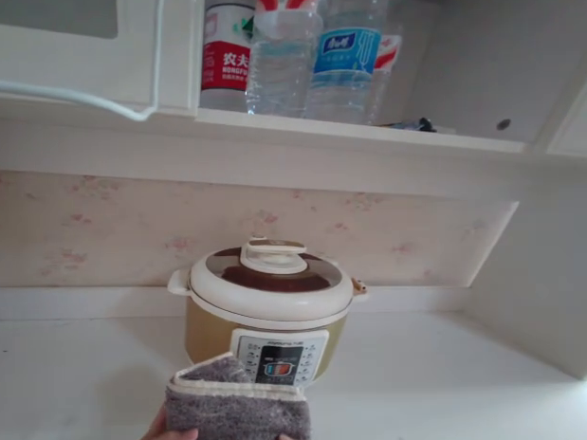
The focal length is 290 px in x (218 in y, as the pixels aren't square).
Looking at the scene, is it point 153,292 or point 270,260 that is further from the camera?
point 153,292

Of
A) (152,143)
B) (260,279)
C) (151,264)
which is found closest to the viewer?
(260,279)

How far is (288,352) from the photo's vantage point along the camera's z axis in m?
0.373

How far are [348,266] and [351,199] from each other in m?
0.234

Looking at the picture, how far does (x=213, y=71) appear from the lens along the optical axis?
32.7cm

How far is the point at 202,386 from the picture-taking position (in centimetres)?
27.0

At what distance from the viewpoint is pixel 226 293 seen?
1.230 ft

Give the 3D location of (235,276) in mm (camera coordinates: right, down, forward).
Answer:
(-83, 108, 408)

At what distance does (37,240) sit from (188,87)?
53.5 centimetres

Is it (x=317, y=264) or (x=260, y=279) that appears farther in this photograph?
(x=317, y=264)

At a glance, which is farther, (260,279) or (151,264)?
(151,264)

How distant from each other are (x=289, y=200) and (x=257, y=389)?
18.65 inches

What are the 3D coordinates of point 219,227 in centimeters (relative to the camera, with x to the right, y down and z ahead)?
(-15.9, 2.2, 61.7)

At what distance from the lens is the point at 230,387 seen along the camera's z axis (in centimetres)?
28.2

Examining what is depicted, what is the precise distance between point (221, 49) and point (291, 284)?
1.185 feet

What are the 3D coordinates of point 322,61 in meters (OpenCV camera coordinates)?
(0.026, -0.209, 0.343)

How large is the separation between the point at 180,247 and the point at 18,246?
0.325 m

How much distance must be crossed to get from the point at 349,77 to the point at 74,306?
0.749 m

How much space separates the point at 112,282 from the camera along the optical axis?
23.64 inches

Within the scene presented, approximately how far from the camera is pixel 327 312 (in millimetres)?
406

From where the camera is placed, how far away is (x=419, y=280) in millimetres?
887

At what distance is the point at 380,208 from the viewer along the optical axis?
2.443ft

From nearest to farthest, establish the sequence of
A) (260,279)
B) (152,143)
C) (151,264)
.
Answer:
(260,279) < (152,143) < (151,264)
